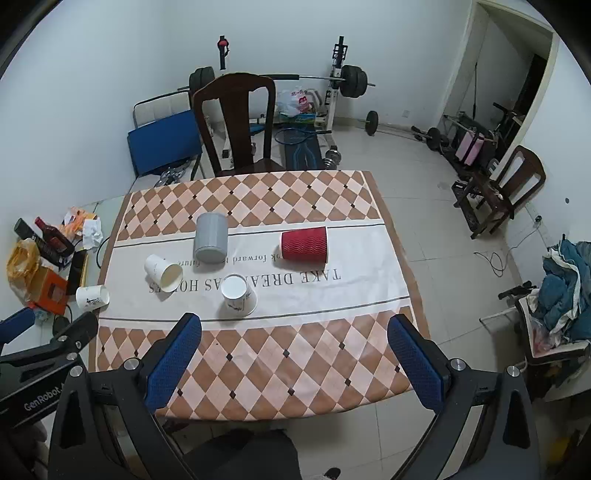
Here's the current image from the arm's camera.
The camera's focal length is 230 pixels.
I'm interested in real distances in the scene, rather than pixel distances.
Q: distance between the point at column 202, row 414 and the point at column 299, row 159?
Around 5.6 feet.
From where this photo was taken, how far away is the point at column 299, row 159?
It's about 5.5 feet away.
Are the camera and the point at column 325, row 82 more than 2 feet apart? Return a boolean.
True
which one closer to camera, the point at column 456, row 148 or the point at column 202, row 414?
The point at column 202, row 414 is nearer the lens.
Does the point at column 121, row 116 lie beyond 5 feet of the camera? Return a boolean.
False
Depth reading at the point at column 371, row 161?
Looks like 6.4 feet.
